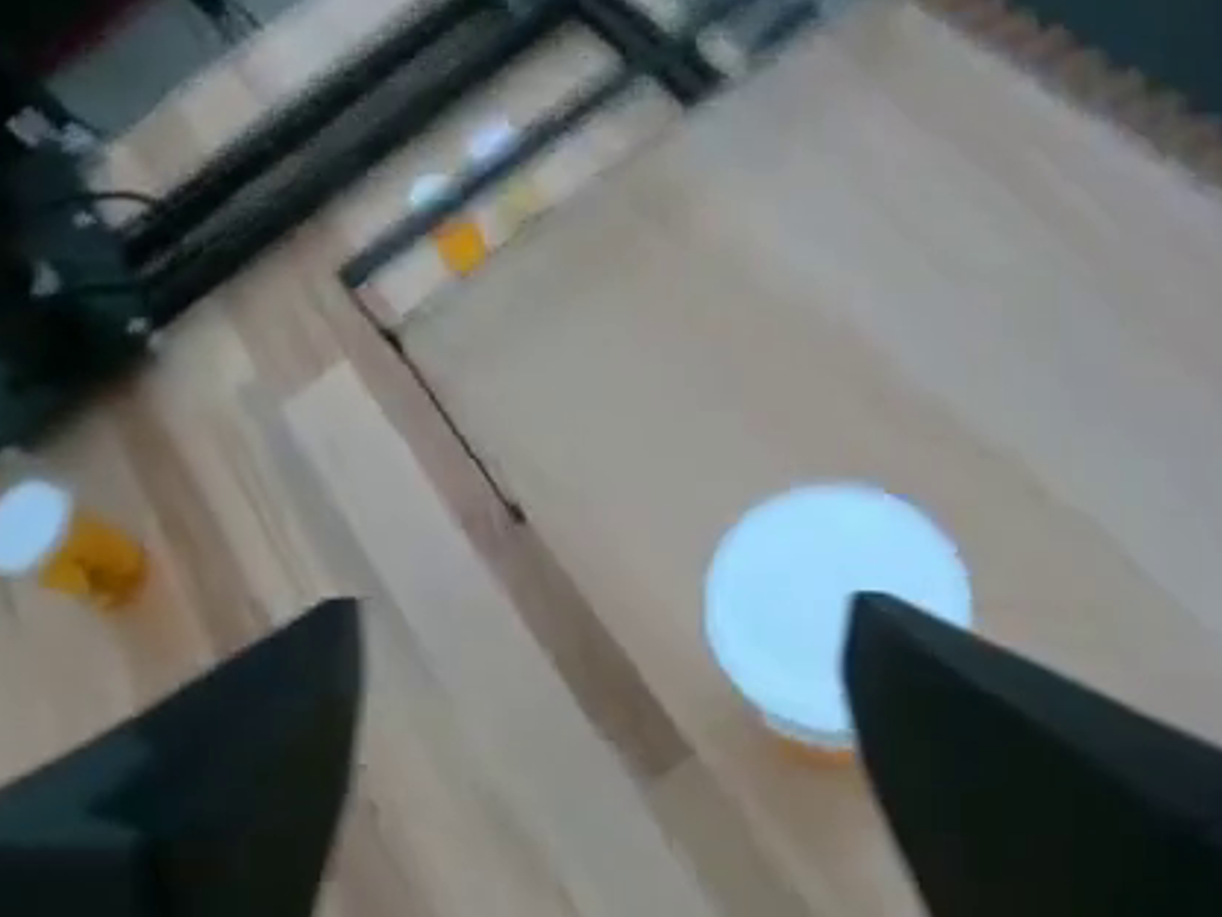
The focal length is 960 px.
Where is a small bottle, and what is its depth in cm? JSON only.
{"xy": [453, 236], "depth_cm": 51.1}
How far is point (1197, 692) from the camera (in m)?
0.200
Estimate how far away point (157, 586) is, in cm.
48.2
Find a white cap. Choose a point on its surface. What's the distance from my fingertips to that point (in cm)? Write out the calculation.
Where the fingertips would meet: pixel (609, 636), depth ≈ 10.9 cm
White cap: pixel (27, 518), depth ≈ 44.3 cm
Forward = object depth - fingertip depth = 44.3 - 10.9 = 33.4 cm
Right of the fingertips ≈ -23.9 cm
Down from the fingertips ≈ 0.3 cm
Distance = sqrt(forward^2 + right^2 + down^2) = sqrt(33.4^2 + (-23.9)^2 + 0.3^2) = 41.1 cm
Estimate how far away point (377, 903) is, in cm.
38.3
